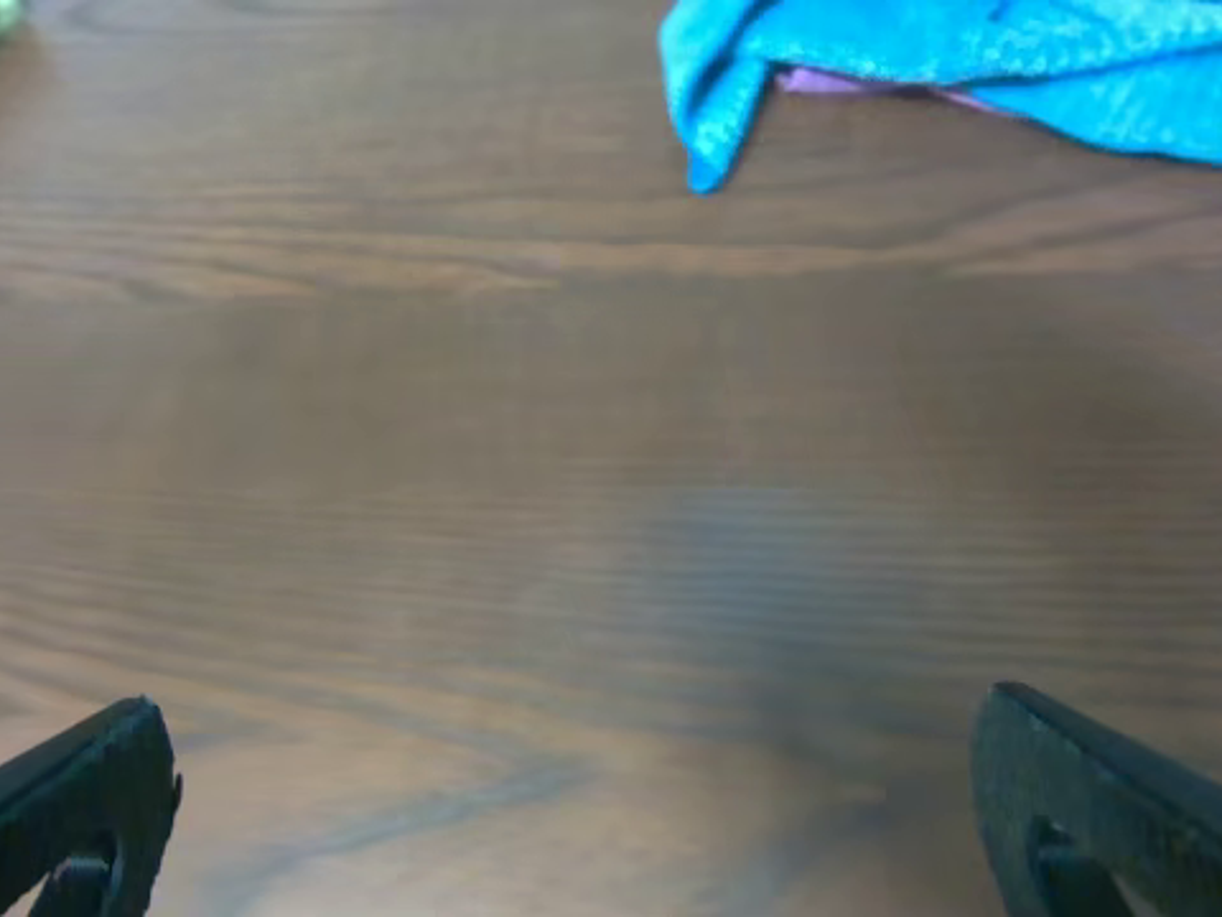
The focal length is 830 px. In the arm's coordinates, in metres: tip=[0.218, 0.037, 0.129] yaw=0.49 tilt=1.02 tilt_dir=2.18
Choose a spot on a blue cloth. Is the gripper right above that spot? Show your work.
Blue cloth: pixel (1167, 77)
Going straight down, the gripper lands at: (656, 886)
Gap right in the picture ≈ 0.203 m
Gap up in the picture ≈ 0.257 m
Picture right, in the arm's axes = (cos(yaw), sin(yaw)) = (cos(0.49), sin(0.49)) = (0.882, 0.471)
Picture up, in the arm's axes = (-sin(yaw), cos(yaw)) = (-0.471, 0.882)
Move = gap right × picture right + gap up × picture up = 0.203 × (0.882, 0.471) + 0.257 × (-0.471, 0.882) = (0.058, 0.322) m
New position = tip + move = (0.218, 0.037) + (0.058, 0.322) = (0.276, 0.359) m
Length of the move = √(0.058² + 0.322²) = 0.327 m
Lined up (within 0.02 m)? 0.327 ≥ 0.02, so no
